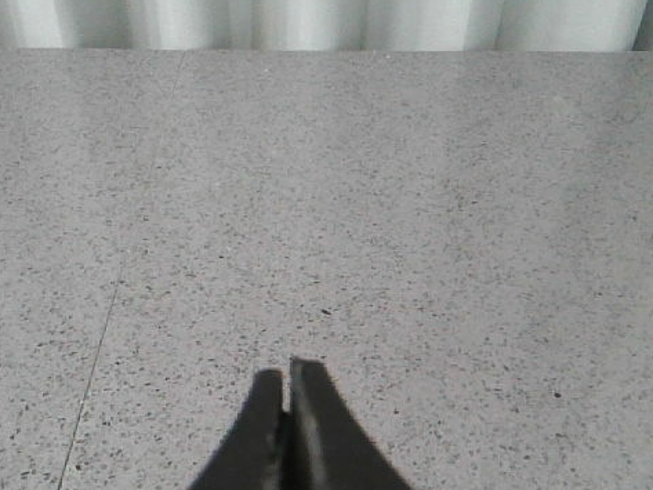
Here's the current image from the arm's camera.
Prompt: Tell me the depth offset from the spot at (167, 285) to the spot at (652, 145). Give it in meters. Digits only.
Response: 0.154

Prompt: Tell me the depth offset from the spot at (521, 416) to the spot at (329, 106). Give it in meters. Digits only.
Response: 0.234

Prompt: Find the distance between the spot at (606, 152) and the camera. Give it in meters. Digits only.
Response: 0.544

